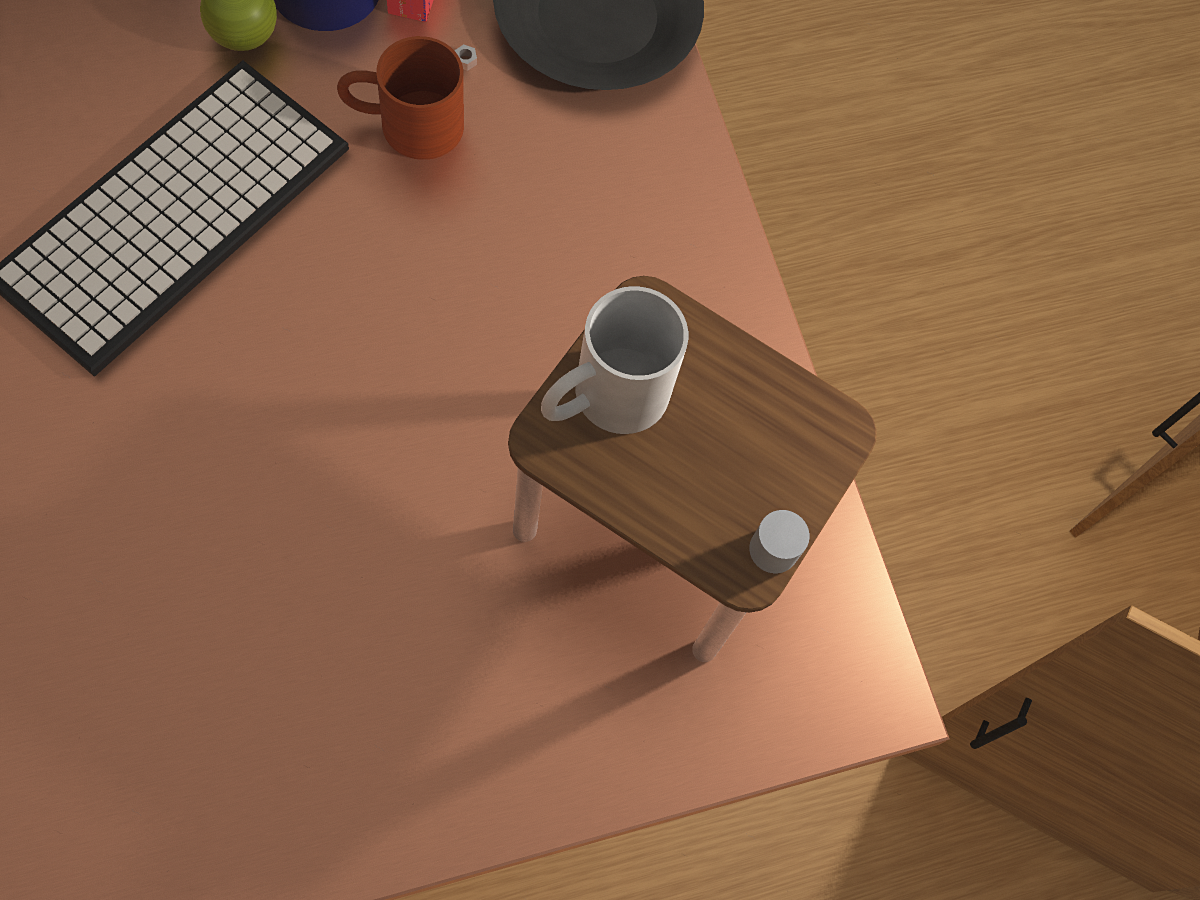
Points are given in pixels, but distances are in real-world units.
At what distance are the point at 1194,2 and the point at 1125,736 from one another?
162.9 cm

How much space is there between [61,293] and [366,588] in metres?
0.359

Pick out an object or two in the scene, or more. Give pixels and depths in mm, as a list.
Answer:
- cylinder [779,541]: 898 mm

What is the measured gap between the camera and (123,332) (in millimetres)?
1136

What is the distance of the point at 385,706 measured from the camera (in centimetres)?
105.6

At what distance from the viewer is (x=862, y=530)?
114.2 centimetres

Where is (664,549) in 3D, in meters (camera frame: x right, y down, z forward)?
(0.043, 0.067, 0.925)

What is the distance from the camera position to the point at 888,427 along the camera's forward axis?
217.6 cm

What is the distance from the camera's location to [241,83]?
1.230 m

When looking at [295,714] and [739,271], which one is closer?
[295,714]

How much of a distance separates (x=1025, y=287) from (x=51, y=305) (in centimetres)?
164.6

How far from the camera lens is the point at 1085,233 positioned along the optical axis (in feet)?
7.679

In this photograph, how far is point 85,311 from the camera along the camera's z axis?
1136mm

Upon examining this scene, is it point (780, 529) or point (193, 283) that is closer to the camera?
point (780, 529)

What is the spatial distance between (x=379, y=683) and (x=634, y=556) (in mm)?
226

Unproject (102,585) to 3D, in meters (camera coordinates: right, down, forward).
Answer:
(-0.388, 0.106, 1.071)

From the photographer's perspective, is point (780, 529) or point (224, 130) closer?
point (780, 529)

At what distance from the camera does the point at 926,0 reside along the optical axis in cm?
249.6
